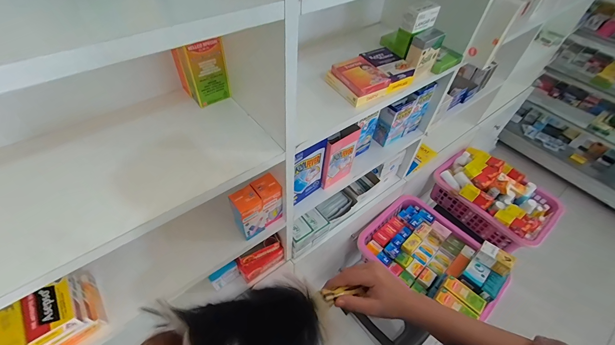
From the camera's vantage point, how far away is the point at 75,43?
1.211 ft

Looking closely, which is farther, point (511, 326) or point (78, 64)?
point (511, 326)

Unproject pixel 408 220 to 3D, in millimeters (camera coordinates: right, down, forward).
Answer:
(359, 170, 1012)

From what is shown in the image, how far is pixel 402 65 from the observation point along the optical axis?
566 millimetres

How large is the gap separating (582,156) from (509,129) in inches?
17.71

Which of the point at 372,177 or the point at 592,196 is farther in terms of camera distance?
the point at 592,196

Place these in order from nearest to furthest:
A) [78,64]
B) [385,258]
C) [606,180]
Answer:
1. [78,64]
2. [385,258]
3. [606,180]

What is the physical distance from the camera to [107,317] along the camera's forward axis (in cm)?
47.6

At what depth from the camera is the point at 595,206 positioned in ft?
5.514

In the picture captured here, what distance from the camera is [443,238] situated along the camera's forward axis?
0.967 meters

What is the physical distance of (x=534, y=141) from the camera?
6.127 feet

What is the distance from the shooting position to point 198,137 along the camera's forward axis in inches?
18.38

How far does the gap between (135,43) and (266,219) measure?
403mm

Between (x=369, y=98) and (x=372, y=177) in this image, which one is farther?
(x=372, y=177)

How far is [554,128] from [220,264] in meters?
2.275

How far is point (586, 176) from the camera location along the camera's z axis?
174.4 cm

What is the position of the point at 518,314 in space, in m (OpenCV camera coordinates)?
(1.516, 1.023, 2.040)

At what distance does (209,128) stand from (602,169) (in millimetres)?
2290

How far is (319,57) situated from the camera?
604 mm

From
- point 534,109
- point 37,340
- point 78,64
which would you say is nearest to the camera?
point 78,64

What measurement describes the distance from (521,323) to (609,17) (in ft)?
6.608

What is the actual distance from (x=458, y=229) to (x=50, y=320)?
1025mm

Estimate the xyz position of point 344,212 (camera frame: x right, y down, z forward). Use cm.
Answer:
(10.8, 11.8, 83.9)
